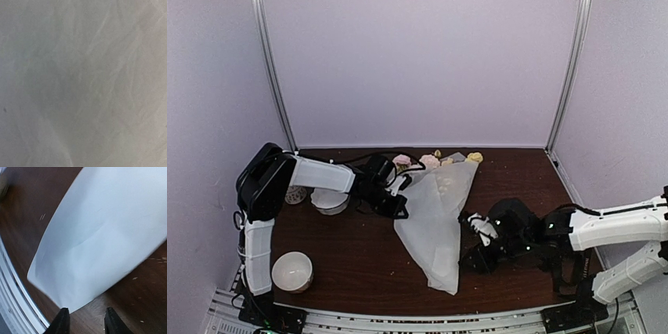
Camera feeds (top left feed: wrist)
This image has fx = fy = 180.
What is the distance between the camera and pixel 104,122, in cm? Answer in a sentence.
Pixel 104,122 appears at a camera distance of 10.2 centimetres.
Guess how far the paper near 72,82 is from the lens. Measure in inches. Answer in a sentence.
In camera coordinates, the paper near 72,82 has a depth of 3.8 inches.
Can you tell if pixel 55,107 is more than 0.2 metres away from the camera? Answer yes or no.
No.
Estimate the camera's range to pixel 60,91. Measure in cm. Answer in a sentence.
The distance between the lens and pixel 60,91 is 9.4 centimetres.
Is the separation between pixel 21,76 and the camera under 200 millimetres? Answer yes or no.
Yes.
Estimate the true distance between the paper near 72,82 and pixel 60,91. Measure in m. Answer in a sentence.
From the paper near 72,82 to pixel 60,91 it is 0.009 metres.
